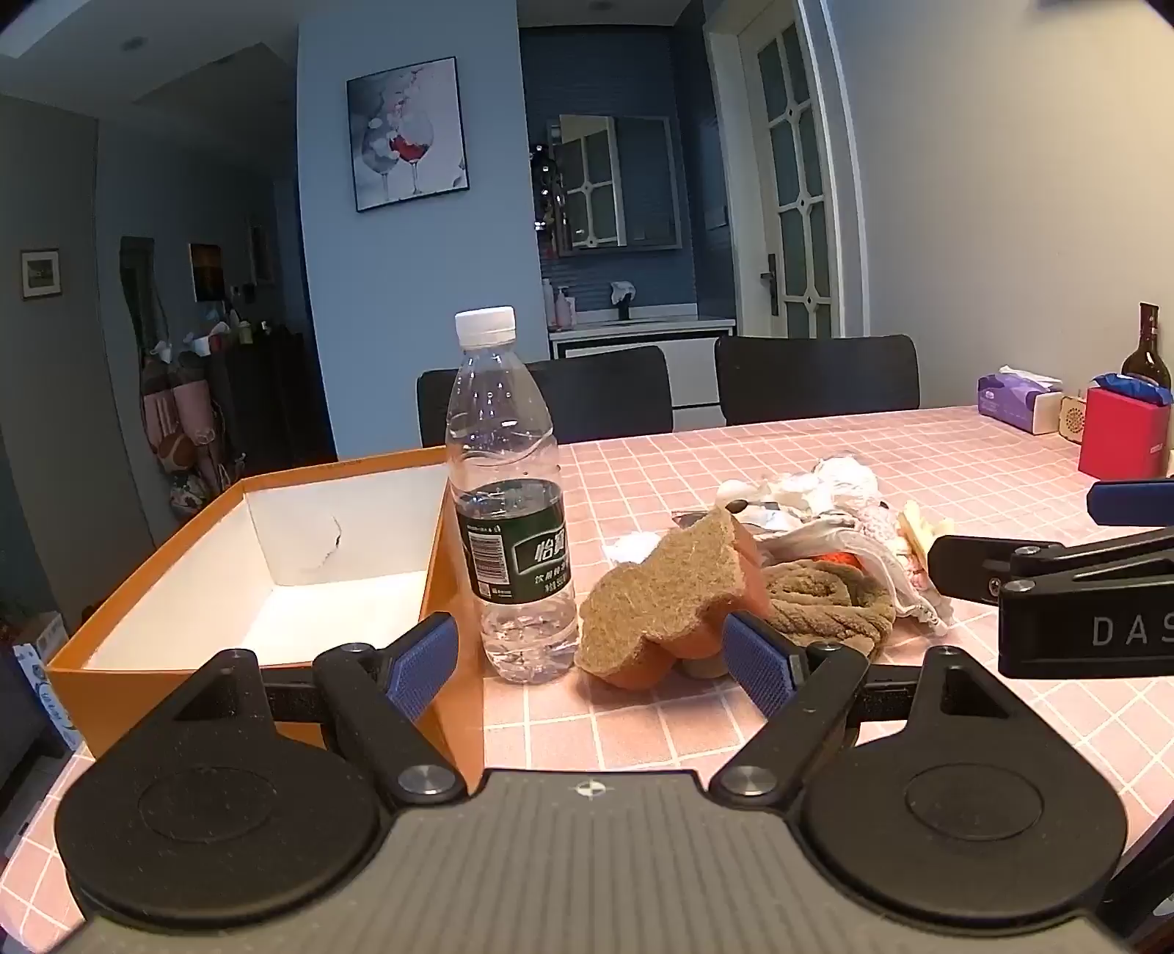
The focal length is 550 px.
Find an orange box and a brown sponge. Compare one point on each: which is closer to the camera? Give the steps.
Orange box: pixel (295, 564), depth ≈ 45.0 cm
Brown sponge: pixel (658, 610), depth ≈ 28.8 cm
Depths: 28.8 < 45.0
Answer: brown sponge
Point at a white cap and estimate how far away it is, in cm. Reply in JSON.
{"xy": [486, 326], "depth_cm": 27.4}
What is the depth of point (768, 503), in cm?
45.5
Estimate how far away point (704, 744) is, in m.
0.274
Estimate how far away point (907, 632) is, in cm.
33.4
